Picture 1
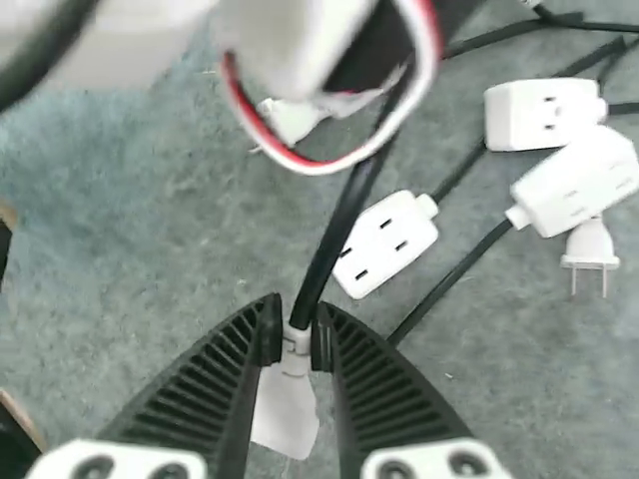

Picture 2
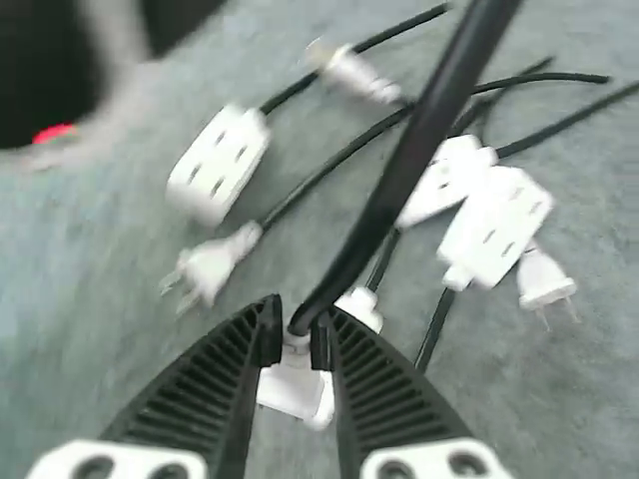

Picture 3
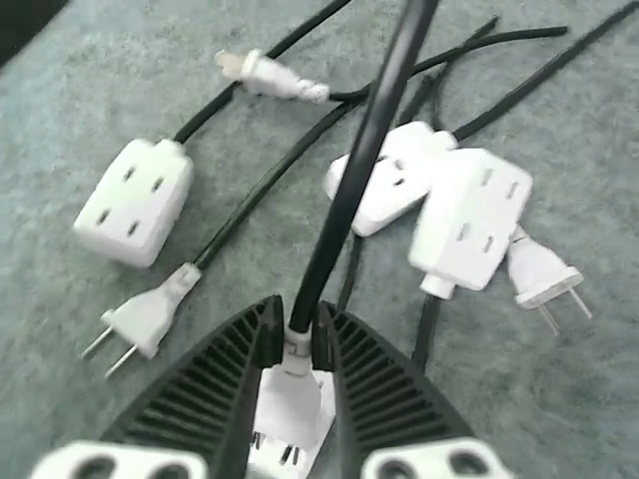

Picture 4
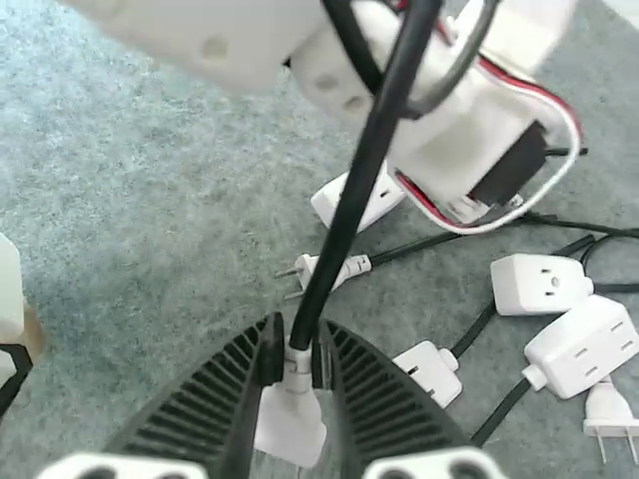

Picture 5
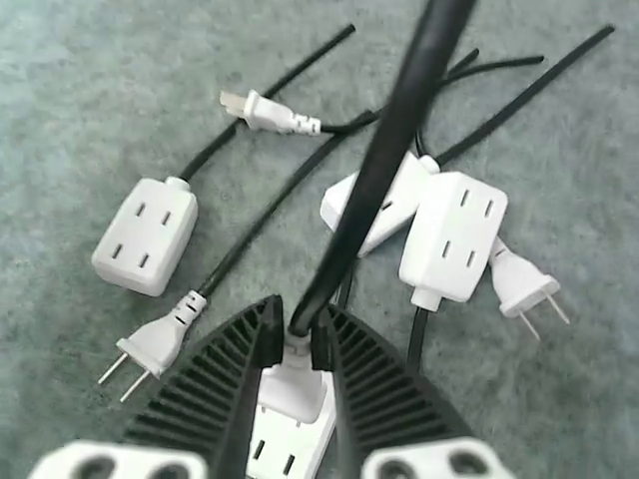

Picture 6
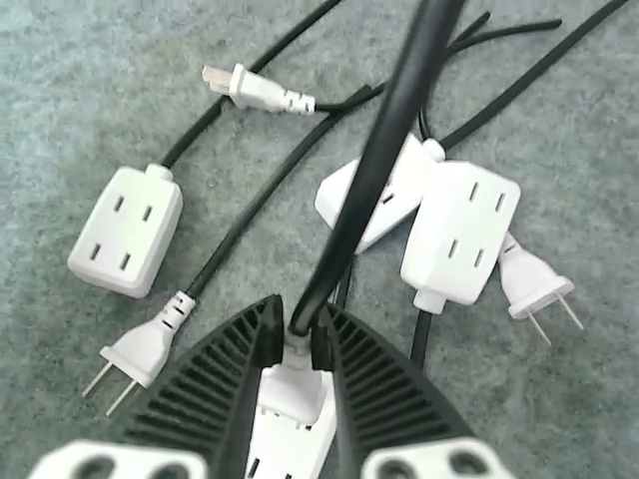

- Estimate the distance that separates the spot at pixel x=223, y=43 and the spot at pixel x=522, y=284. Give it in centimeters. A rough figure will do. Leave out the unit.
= 19
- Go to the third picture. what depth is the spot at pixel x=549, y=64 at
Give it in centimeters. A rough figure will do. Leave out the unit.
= 22
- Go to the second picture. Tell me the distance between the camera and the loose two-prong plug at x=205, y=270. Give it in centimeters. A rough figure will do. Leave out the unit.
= 23
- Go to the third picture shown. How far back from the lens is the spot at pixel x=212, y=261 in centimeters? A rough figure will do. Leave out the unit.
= 20
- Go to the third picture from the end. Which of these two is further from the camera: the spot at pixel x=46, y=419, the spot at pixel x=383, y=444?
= spot at pixel x=46, y=419
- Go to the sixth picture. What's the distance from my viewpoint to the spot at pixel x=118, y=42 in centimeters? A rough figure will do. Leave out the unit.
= 24
